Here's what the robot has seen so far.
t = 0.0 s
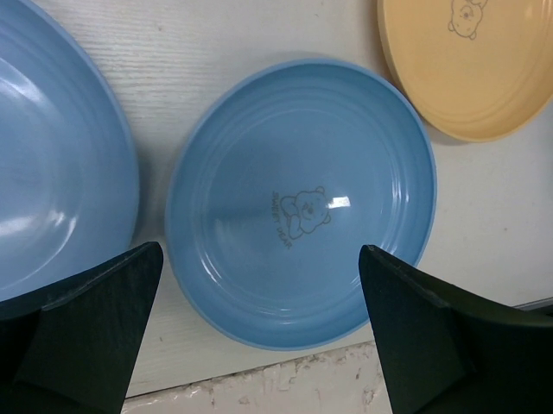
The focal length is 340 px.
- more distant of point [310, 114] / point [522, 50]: Point [522, 50]
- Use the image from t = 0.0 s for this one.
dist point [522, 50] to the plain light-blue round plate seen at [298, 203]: 9.1 inches
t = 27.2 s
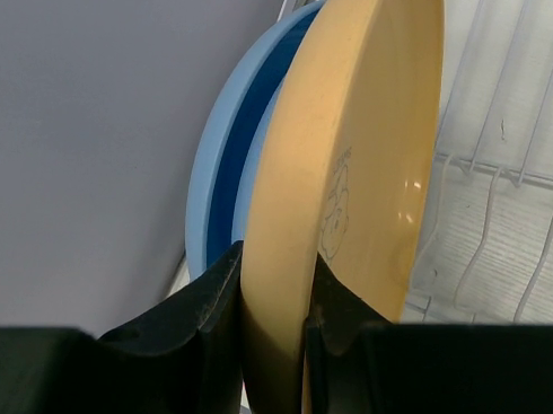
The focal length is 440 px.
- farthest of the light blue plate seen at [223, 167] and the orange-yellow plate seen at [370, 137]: The orange-yellow plate
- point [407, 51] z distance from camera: 7.8 inches
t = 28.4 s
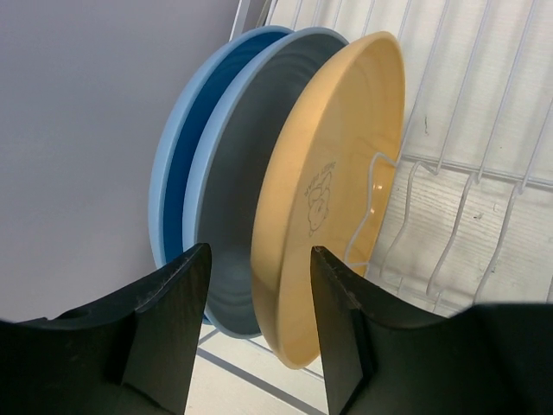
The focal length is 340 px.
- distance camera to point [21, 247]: 10.8 inches
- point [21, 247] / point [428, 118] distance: 14.2 inches
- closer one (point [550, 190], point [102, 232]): Point [550, 190]
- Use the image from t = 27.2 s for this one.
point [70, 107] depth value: 11.4 inches
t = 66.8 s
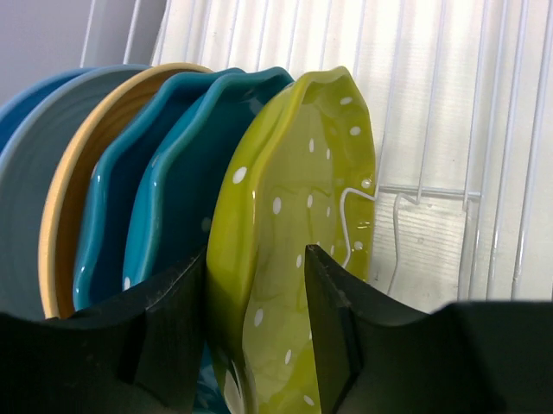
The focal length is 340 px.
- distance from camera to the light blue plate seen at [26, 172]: 5.7 inches
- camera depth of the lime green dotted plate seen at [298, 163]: 6.7 inches
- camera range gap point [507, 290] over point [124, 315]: 6.8 inches
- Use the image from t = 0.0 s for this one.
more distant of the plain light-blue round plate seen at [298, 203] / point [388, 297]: The plain light-blue round plate seen at [298, 203]
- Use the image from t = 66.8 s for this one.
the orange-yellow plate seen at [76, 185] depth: 5.1 inches
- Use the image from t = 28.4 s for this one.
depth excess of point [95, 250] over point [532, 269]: 3.3 inches
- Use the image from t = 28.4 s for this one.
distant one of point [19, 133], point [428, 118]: Point [428, 118]
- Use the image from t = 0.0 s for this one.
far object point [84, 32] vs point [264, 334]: Point [264, 334]
